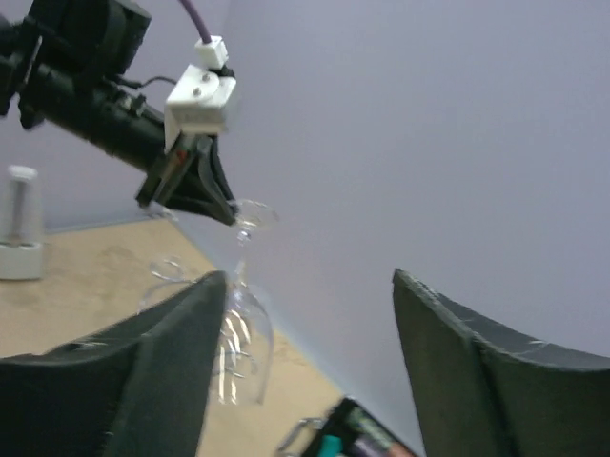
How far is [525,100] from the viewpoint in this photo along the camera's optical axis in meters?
0.569

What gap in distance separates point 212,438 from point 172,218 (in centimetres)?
64.1

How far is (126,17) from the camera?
0.276 metres

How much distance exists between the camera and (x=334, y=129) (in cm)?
75.8

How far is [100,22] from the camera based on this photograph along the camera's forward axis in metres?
0.270

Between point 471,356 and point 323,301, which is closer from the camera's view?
point 471,356

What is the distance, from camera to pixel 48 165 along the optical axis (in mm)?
786

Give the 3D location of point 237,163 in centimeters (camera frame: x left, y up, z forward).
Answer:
(18.4, 17.5, 92.4)

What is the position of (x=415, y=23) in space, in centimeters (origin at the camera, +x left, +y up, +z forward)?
(-17.6, 36.2, 63.7)

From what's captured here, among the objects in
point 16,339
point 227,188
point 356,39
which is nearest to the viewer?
point 227,188

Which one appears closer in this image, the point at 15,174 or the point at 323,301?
the point at 15,174

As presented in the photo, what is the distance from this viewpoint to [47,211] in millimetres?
846

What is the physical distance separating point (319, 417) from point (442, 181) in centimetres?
50.9

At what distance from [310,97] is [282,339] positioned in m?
0.539

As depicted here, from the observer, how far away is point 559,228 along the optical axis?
570 mm

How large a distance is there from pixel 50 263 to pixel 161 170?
1.979 ft

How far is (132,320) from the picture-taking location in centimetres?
9.4

